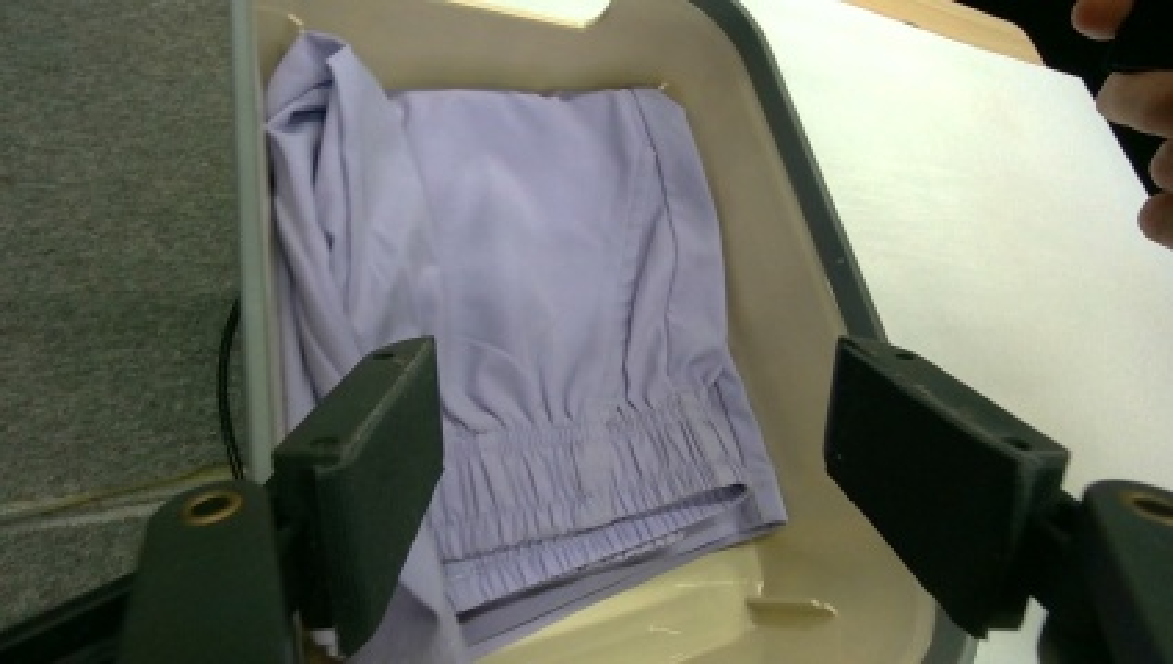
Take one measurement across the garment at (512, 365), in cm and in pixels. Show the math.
Actual size ≈ 21.2 cm
Edges: (448, 88), (568, 609)
Size in pixels = √((568 − 448)² + (609 − 88)²) = 535 px
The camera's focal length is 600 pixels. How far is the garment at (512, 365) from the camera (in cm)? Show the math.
Distance from the camera = focal length × actual size / size in pixels = 600 × 21.2 / 535 = 23.8 cm
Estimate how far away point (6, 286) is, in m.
0.760
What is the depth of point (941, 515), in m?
0.077
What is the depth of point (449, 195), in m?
0.241
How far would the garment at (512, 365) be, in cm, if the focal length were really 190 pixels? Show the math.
Distance from the camera = focal length × actual size / size in pixels = 190 × 21.2 / 535 = 7.5 cm
